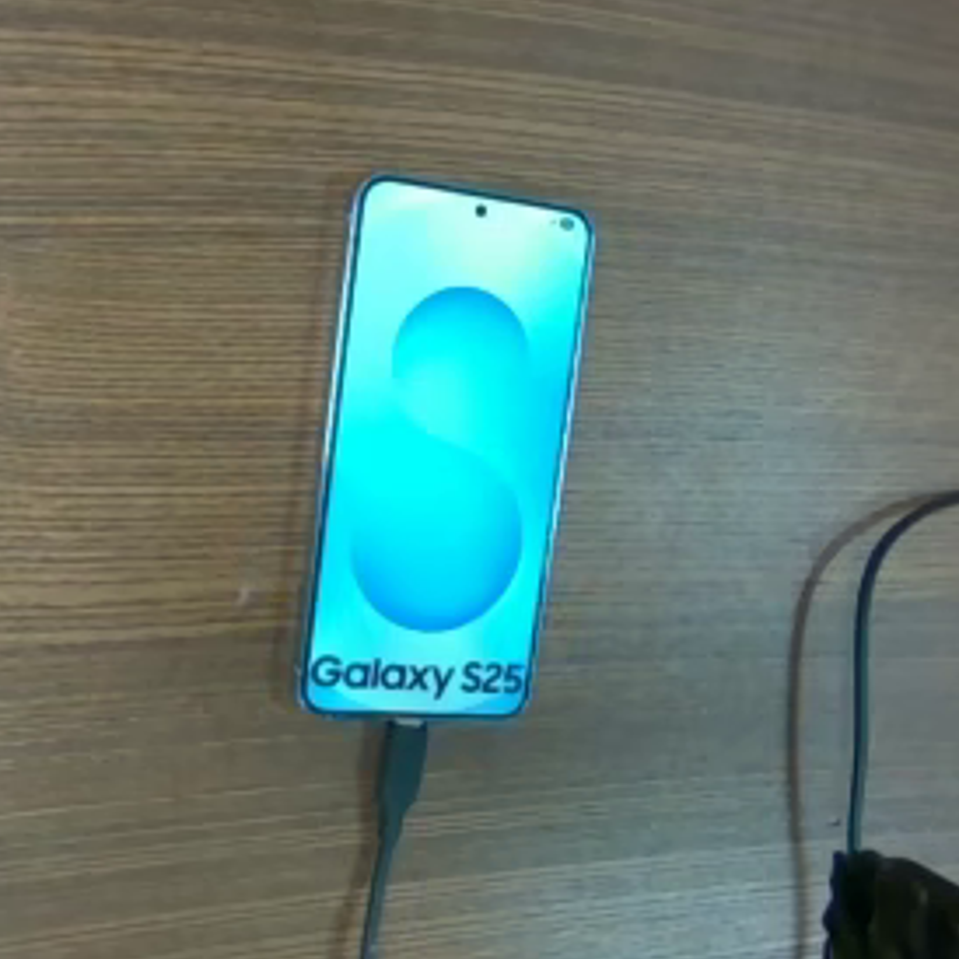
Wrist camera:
Give me a length estimate for the phone. I need it in centimeters.
14.5 cm
width of the phone, in centimeters?
6.9 cm
